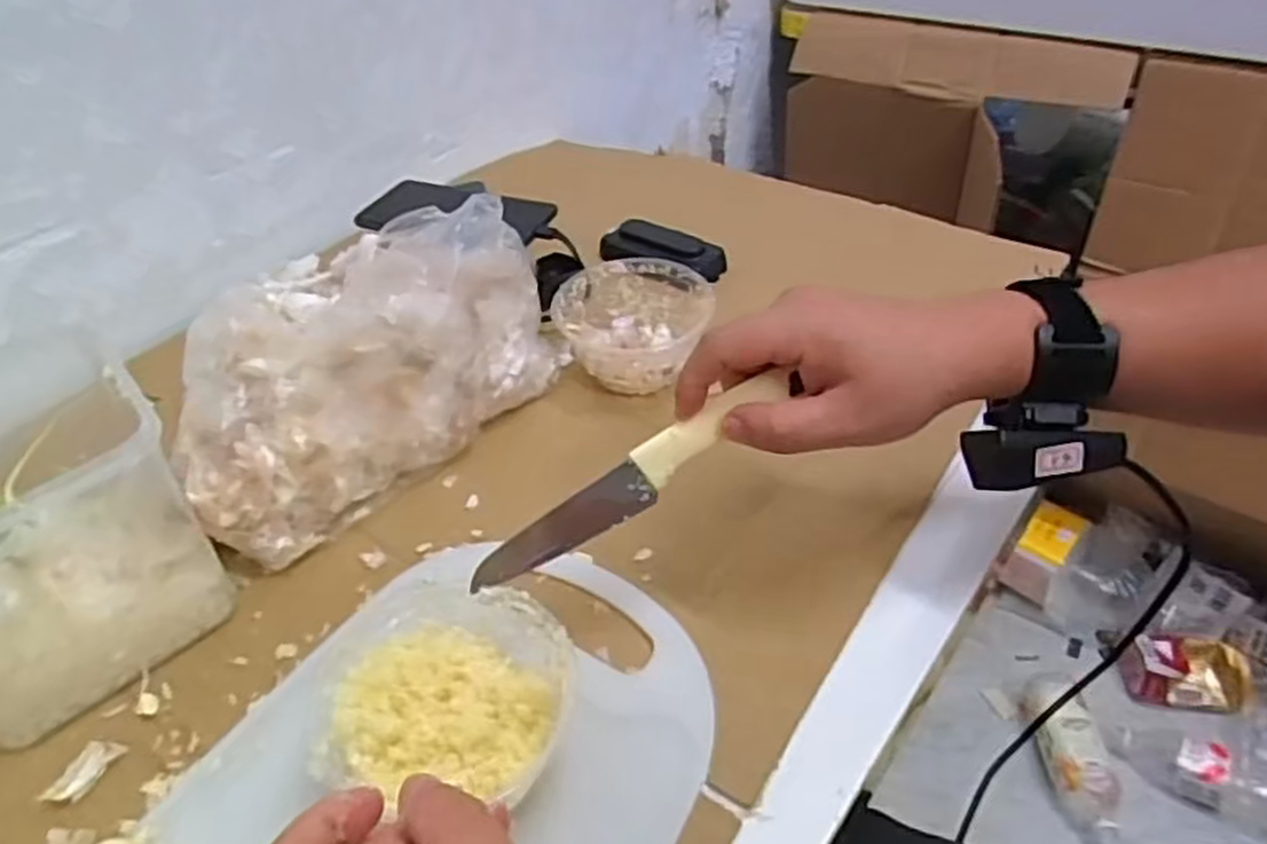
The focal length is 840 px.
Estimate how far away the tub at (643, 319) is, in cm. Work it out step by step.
Opposite edges: (549, 313), (714, 313)
Real size ≈ 11.8 cm
Size in the image = 714 - 549 = 165 px
Distance from the camera = focal length × real size / size in the image = 840 × 11.8 / 165 = 60.1 cm
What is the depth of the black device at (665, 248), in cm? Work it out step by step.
Opposite edges: (602, 236), (727, 263)
Real size ≈ 10.7 cm
Size in the image = √((727 - 602)² + (263 - 236)²) = 128 px
Distance from the camera = focal length × real size / size in the image = 840 × 10.7 / 128 = 70.2 cm
